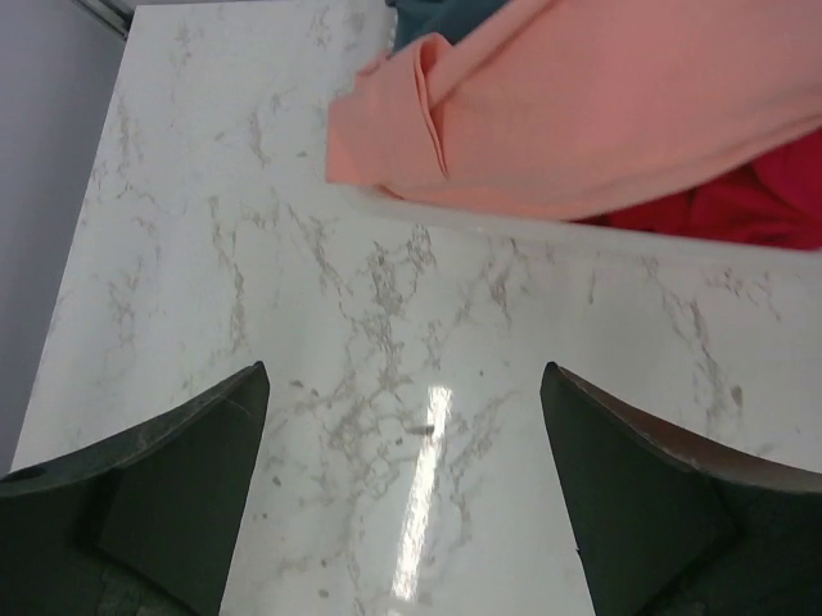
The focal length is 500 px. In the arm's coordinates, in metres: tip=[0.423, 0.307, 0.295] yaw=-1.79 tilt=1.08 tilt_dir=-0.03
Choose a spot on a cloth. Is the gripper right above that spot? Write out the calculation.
Cloth: at (572, 109)
Where the gripper would land: (518, 392)
Error right in the image ≈ 0.055 m
Error up in the image ≈ 0.135 m
Image right, in the arm's axes = (cos(yaw), sin(yaw)) = (cos(-1.79), sin(-1.79)) = (-0.217, -0.976)
Image up, in the arm's axes = (-sin(yaw), cos(yaw)) = (0.976, -0.217)
Move = error right · image right + error up · image up = 0.055 · (-0.217, -0.976) + 0.135 · (0.976, -0.217) = (0.120, -0.083) m
Goal = tip + move = (0.423, 0.307) + (0.120, -0.083) = (0.543, 0.224) m
Distance to move = √(0.120² + (-0.083)²) = 0.146 m
Lined up (within 0.02 m)? 0.146 ≥ 0.02, so no
